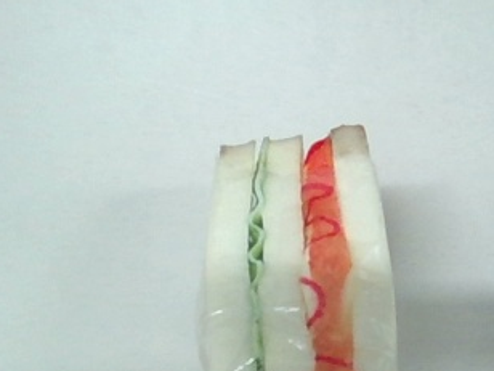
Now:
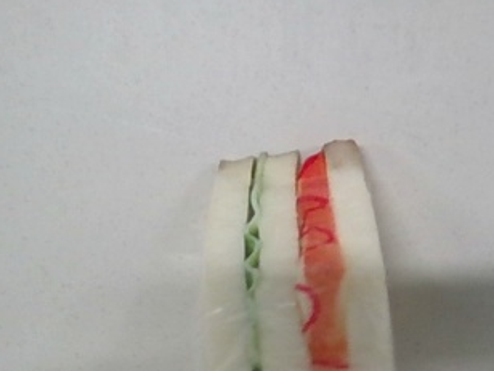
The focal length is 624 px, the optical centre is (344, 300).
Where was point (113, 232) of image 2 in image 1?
[182, 174]
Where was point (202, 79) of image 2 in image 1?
[254, 59]
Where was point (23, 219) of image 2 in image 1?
[115, 163]
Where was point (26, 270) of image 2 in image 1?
[115, 203]
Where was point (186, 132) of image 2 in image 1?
[241, 99]
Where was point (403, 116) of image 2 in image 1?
[404, 90]
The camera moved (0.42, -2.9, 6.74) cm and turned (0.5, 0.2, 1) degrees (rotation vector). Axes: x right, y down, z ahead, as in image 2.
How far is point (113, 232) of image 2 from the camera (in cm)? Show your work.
In image 1: (182, 174)
Lens distortion: small
Corrected for the turn = (182, 174) rotated by (-0.5, -0.2, -1) degrees = (178, 182)
Disparity in x = 178 − 113 = 65 px
Pixels from centre = 178 − 344 = -166 px
Depth = (focal length × move right − pixels from centre × move ahead) / disparity = (624 × 0.42 − (-166) × 6.74) / 65 = (262.08 − (-1118.84)) / 65 = 1380.92 / 65 = 21.2 cm
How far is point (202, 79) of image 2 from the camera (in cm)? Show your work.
In image 1: (254, 59)
Lens distortion: small
Corrected for the turn = (254, 59) rotated by (-0.5, -0.2, -1) degrees = (248, 67)
Disparity in x = 248 − 202 = 46 px
Pixels from centre = 248 − 344 = -96 px
Depth = (focal length × move right − pixels from centre × move ahead) / disparity = (624 × 0.42 − (-96) × 6.74) / 46 = (262.08 − (-647.04)) / 46 = 909.12 / 46 = 19.8 cm
